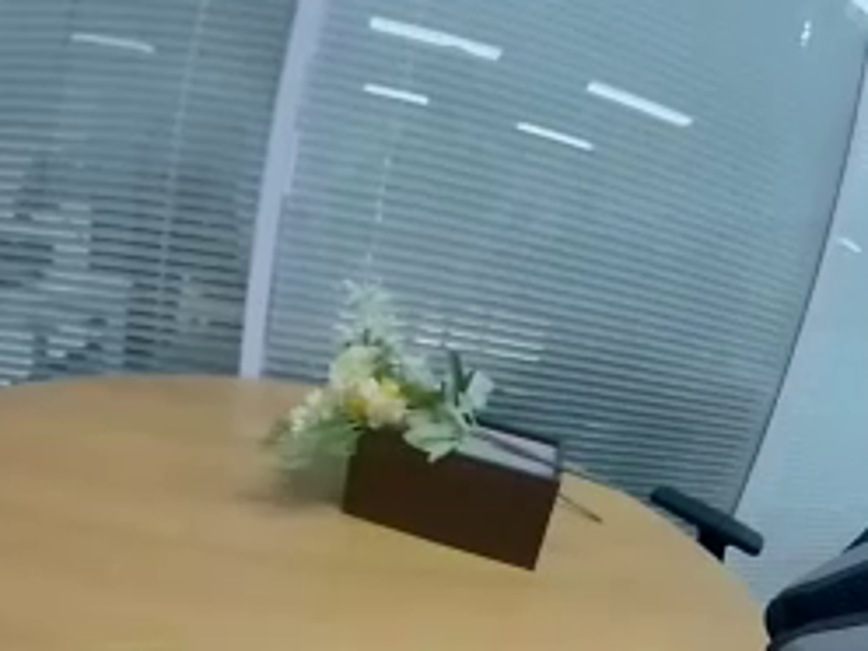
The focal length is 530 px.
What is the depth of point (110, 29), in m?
0.632
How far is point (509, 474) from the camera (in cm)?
47.2
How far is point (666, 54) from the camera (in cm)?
82.5
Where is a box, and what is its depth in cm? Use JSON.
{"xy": [488, 502], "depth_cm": 48.1}
